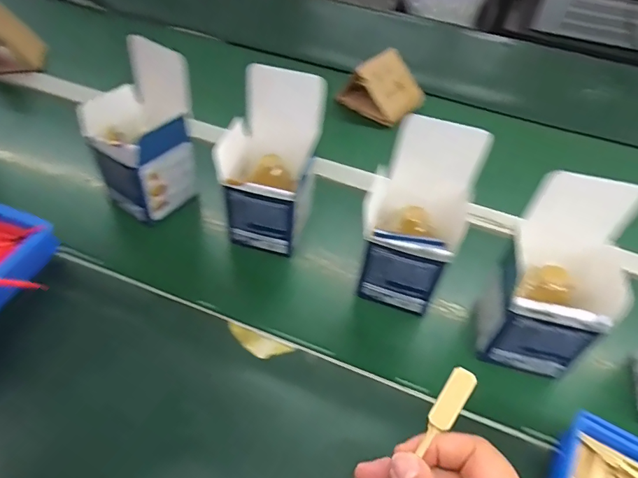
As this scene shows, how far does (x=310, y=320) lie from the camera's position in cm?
55.5

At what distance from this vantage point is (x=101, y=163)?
54.1 centimetres

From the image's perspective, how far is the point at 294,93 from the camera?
1.542ft

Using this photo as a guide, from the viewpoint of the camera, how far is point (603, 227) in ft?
1.321

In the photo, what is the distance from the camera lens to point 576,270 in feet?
1.402

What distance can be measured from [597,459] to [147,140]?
506mm

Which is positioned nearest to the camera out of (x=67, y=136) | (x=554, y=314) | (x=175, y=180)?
(x=554, y=314)

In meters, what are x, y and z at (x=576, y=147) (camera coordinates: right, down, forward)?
(0.494, -0.175, 0.863)

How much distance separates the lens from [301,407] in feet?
1.356

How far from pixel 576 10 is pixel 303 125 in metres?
1.677

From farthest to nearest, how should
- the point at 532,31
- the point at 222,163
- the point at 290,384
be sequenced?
the point at 532,31 > the point at 222,163 > the point at 290,384

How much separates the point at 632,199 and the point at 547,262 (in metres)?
0.088

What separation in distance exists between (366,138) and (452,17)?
67.49 inches

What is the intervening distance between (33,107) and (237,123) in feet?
1.648

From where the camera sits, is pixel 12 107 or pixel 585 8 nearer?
pixel 12 107

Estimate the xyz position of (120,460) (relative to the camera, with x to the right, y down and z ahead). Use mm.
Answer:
(-175, 196, 391)

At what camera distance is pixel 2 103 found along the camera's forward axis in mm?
735

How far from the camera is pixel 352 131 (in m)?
0.823

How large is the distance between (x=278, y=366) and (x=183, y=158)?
27.2 centimetres

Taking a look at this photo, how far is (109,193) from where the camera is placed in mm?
573

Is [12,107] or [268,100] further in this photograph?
[12,107]

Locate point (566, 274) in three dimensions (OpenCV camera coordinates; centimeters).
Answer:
(23.3, 3.4, 42.3)

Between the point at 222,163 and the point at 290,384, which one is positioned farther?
the point at 222,163
